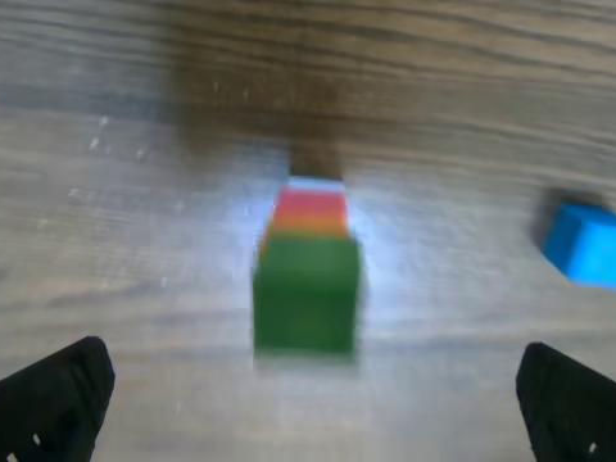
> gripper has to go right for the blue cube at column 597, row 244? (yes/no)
yes
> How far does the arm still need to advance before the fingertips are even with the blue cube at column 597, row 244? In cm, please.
7.8
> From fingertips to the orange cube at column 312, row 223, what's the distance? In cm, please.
4.7
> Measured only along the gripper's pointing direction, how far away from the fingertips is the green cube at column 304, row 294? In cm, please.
1.2
